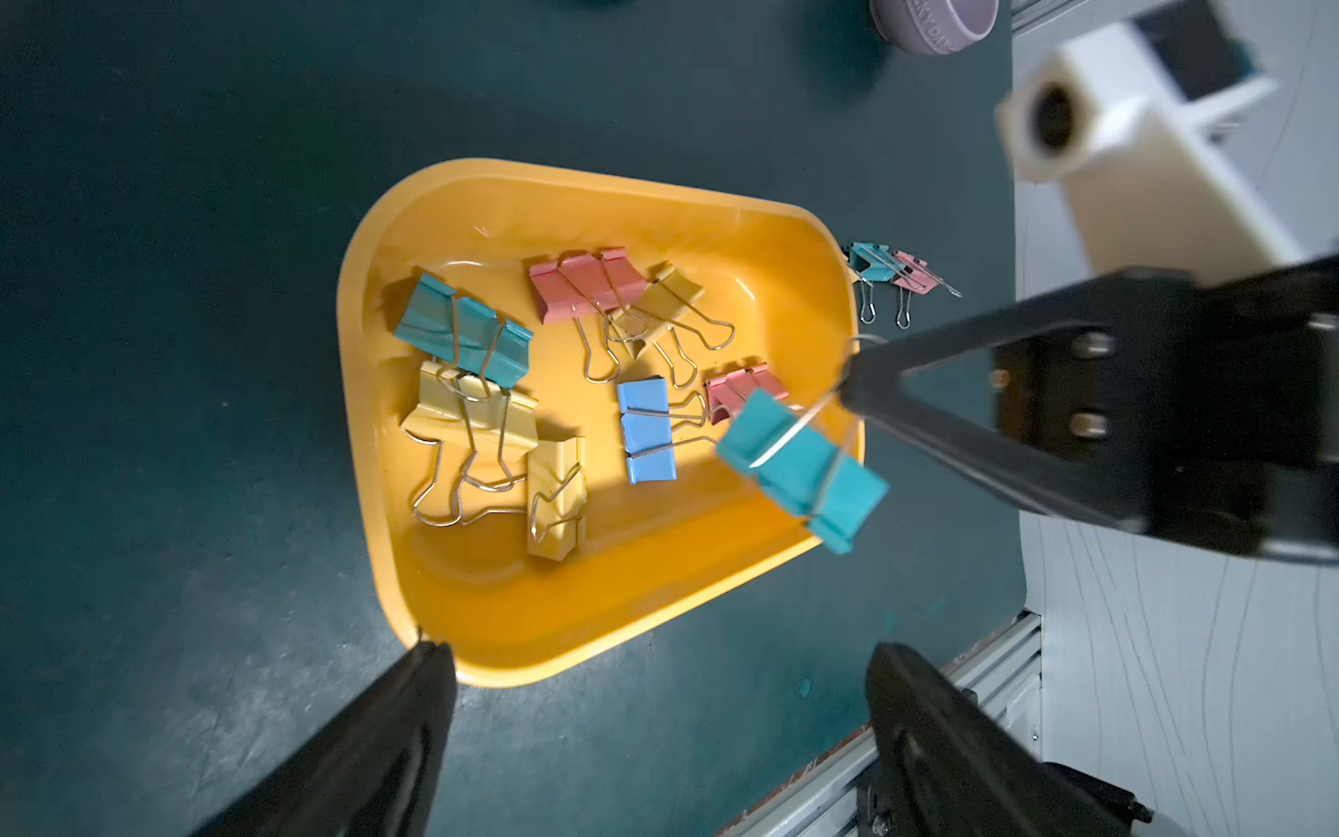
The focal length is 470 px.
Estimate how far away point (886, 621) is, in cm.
39.5
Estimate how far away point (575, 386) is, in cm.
23.2
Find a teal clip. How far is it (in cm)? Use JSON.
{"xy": [800, 464], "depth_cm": 13.7}
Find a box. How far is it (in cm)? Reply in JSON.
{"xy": [448, 579], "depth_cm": 19.5}
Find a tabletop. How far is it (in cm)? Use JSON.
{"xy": [182, 363], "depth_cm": 15.5}
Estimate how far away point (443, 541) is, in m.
0.198
